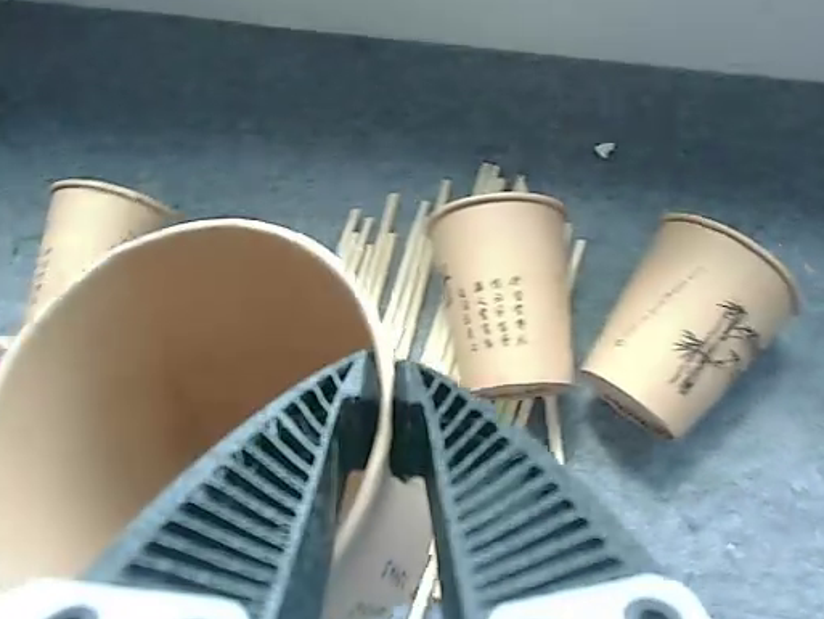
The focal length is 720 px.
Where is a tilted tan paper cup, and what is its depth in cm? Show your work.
Position in the image: (693, 323)
Edges: (621, 291), (751, 362)
Size in the image = sqrt((751 - 621)^2 + (362 - 291)^2) = 148 px
Physical size: about 6.4 cm
Depth = focal length * physical size / size in the image = 720 * 6.4 / 148 = 31.1 cm
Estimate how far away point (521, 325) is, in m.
0.333
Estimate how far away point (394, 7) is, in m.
0.496
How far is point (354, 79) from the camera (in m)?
0.479
